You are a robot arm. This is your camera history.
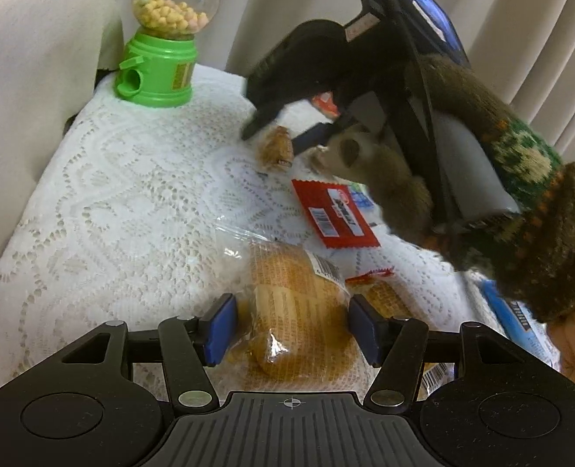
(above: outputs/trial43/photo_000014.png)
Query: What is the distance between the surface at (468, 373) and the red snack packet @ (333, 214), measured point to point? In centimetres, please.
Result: 21.6 cm
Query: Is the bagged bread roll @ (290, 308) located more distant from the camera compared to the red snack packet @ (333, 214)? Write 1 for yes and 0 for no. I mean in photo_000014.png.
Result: 0
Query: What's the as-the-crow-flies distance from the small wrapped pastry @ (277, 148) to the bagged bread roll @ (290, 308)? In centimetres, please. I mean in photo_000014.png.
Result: 18.2 cm
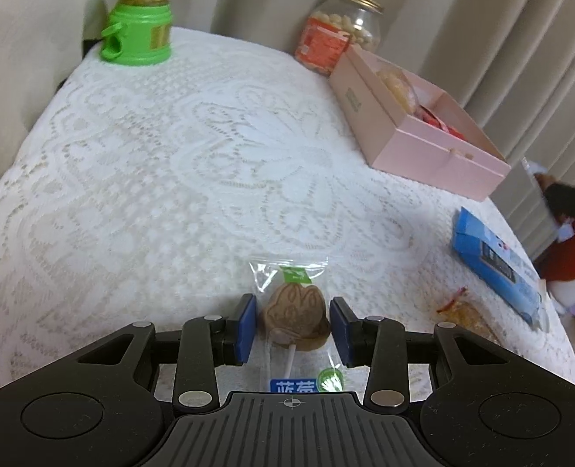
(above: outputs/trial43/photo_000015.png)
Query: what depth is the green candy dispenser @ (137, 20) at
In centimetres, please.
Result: 25.1 cm
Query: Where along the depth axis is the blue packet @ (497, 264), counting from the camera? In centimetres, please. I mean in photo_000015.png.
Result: 26.4 cm
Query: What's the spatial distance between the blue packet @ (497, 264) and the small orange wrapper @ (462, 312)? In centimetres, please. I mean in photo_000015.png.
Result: 7.7 cm
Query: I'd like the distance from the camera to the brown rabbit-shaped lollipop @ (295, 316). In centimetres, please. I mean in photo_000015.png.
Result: 14.2 cm
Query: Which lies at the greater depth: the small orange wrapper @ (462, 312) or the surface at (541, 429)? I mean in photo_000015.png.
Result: the small orange wrapper @ (462, 312)
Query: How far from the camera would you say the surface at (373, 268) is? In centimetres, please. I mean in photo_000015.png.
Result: 22.6 cm
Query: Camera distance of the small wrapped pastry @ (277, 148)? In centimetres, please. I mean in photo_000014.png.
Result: 28.3 cm
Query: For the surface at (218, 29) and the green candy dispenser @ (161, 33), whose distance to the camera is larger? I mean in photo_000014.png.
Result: the surface at (218, 29)
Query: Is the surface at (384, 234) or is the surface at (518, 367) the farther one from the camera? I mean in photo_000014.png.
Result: the surface at (384, 234)
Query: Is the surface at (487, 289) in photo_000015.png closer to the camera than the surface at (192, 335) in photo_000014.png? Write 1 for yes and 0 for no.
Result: 0
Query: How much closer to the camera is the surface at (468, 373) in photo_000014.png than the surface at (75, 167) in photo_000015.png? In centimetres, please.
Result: 11.6 cm
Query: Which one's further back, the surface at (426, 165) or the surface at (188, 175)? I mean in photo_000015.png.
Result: the surface at (426, 165)
